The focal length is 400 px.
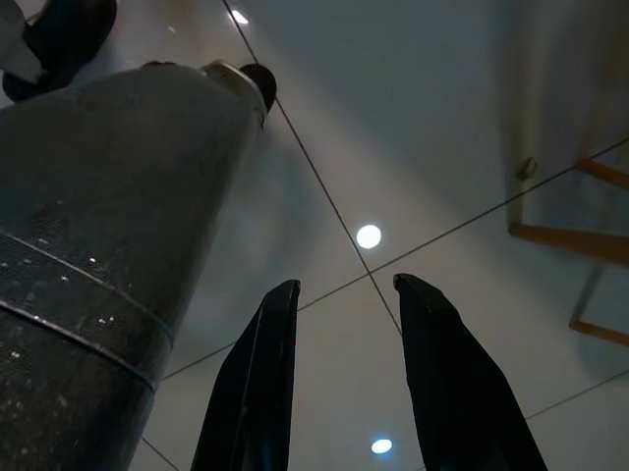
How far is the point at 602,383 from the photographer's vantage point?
87.5 centimetres

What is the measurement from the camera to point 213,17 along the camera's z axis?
21.96 inches

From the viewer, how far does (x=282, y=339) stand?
82mm

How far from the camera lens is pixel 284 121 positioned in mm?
609

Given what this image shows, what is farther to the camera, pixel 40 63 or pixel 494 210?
pixel 494 210

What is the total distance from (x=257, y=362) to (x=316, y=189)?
1.901 feet

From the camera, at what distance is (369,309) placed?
73.1 centimetres

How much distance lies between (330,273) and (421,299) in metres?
0.610

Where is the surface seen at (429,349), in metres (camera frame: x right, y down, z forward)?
(0.024, 0.025, 0.082)

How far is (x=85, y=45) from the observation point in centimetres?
53.3

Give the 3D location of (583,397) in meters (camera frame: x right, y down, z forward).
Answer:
(0.610, 0.387, 0.886)

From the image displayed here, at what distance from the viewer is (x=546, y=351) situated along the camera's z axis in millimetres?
836

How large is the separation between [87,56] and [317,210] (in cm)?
39.7

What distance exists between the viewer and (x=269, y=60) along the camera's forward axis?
582 mm

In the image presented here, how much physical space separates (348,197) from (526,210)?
1.098 feet

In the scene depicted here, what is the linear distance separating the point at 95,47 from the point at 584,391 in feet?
3.777

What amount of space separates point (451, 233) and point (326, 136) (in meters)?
0.286

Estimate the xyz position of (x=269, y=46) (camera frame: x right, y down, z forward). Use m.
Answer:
(-0.065, -0.266, 0.577)

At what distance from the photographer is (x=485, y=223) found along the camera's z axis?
2.330 feet

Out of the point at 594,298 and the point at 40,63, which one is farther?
the point at 594,298
